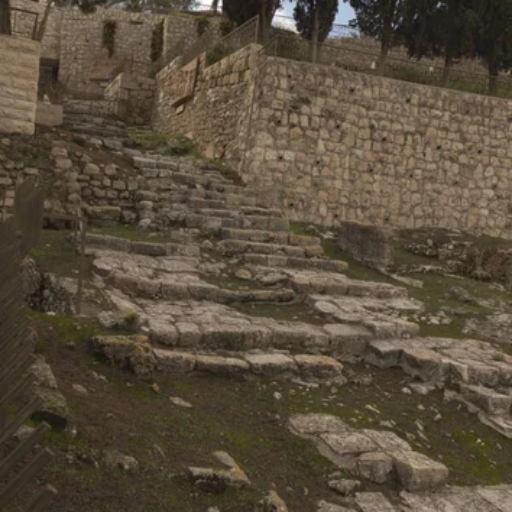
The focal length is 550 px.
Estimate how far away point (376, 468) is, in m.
3.58
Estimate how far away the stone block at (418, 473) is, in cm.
356.4
